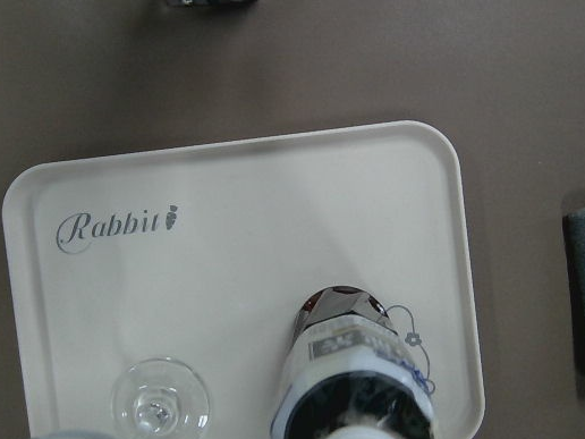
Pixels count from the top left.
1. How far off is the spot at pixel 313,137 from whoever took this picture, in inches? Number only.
13.8
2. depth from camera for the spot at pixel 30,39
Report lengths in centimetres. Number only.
36.2
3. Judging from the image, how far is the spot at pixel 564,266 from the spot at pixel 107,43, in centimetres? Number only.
34.1
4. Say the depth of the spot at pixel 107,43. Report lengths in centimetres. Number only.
36.0
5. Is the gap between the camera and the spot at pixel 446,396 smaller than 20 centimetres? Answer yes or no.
no
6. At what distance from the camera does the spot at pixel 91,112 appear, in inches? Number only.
14.2
